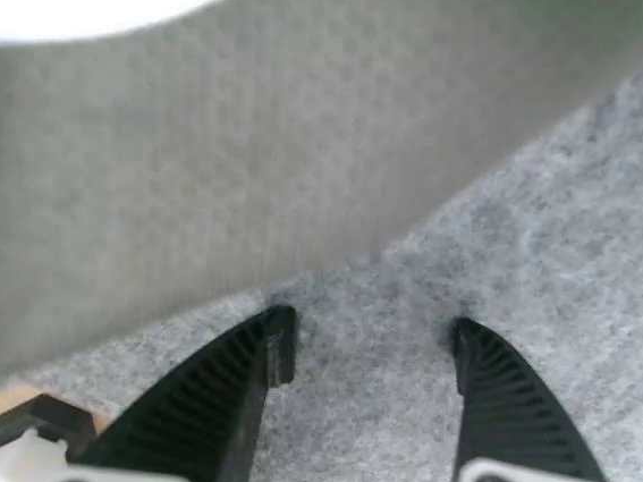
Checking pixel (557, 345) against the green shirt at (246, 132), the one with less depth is the green shirt at (246, 132).
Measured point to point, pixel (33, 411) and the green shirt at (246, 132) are 0.09 metres apart.
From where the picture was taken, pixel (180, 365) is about 0.10 metres away.
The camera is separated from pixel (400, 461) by 0.13 metres.
